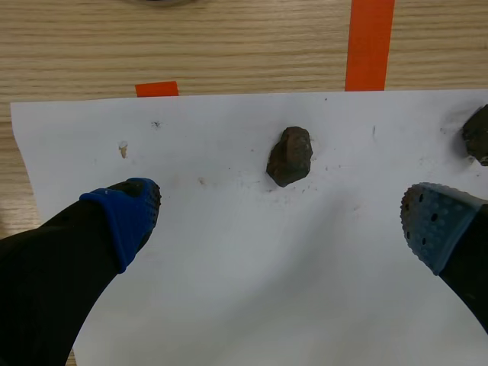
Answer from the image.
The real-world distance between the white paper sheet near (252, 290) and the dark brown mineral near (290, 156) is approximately 9 centimeters.
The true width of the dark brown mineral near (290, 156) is 2 centimeters.
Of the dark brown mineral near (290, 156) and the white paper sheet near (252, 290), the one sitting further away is the white paper sheet.
